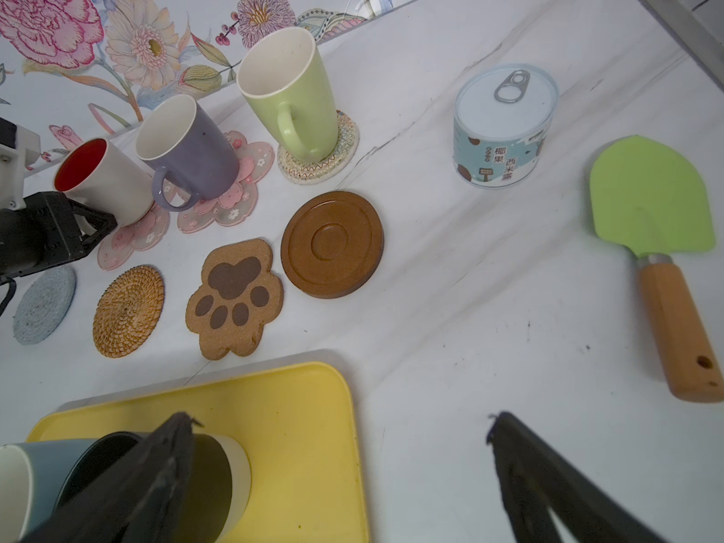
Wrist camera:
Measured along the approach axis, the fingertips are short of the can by 0.19 meters.
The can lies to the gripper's right.
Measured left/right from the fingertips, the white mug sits 0.28 meters left.
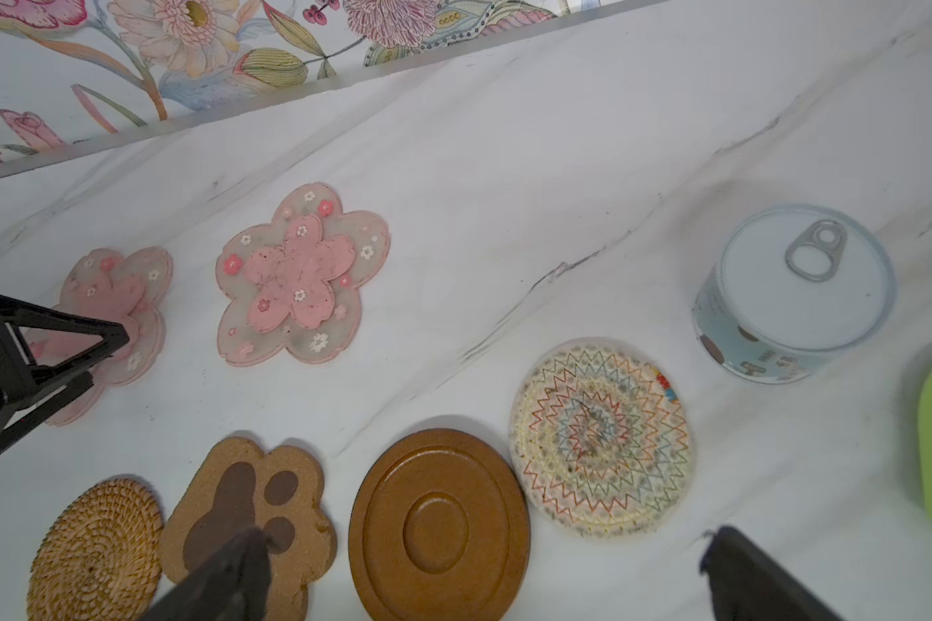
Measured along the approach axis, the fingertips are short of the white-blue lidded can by 0.13 meters.
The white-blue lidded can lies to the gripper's right.
